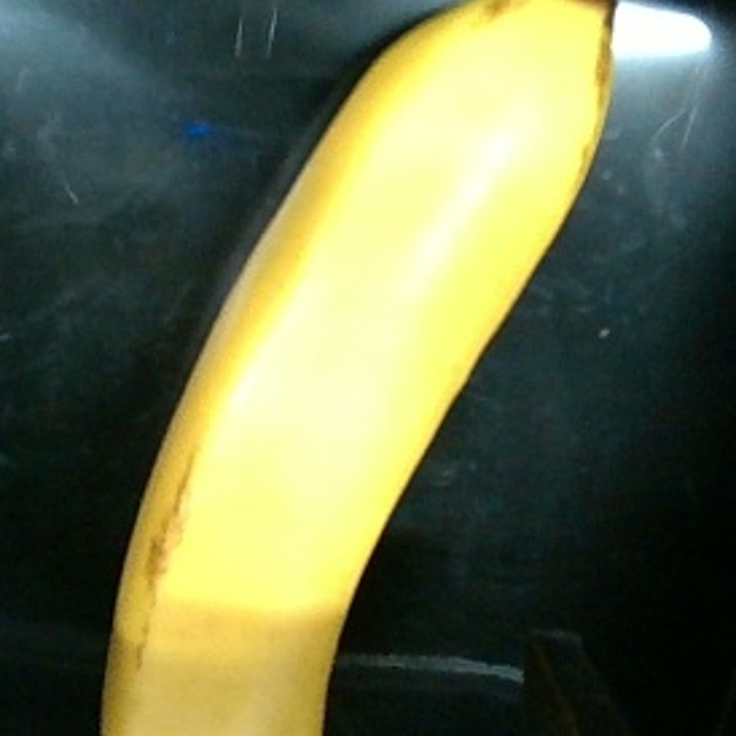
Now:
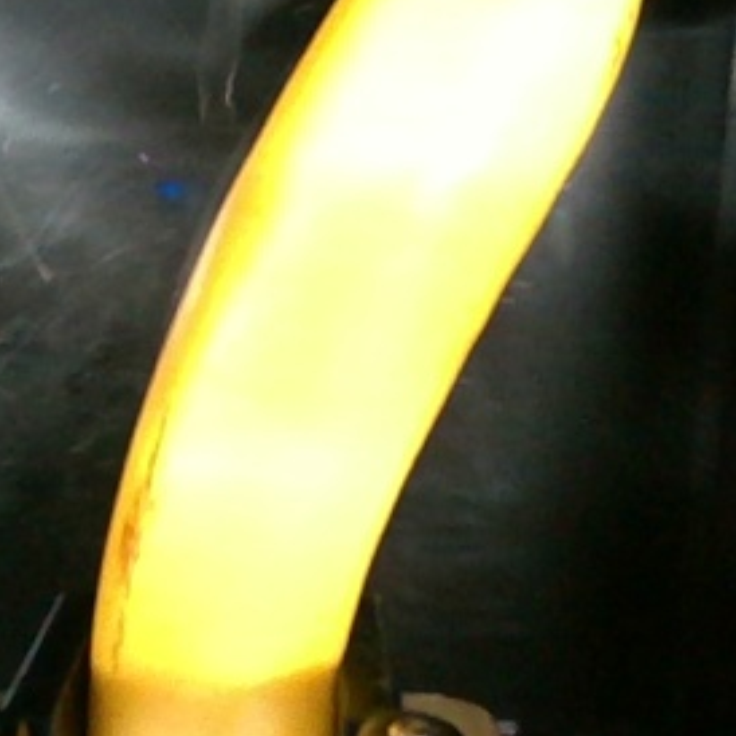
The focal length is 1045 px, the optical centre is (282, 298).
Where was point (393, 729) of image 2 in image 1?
on the gripper
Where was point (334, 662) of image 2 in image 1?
moved
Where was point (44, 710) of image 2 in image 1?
on the gripper
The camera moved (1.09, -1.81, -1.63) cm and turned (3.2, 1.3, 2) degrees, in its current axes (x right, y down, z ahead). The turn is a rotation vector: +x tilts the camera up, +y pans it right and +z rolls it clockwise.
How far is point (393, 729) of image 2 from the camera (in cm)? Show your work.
Same point in image 1: it moves with the camera, so can't triangulate
Estimated depth ≈ 11.9 cm
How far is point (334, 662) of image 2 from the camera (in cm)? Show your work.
Same point in image 1: it moved, so can't triangulate
Estimated depth ≈ 13.2 cm
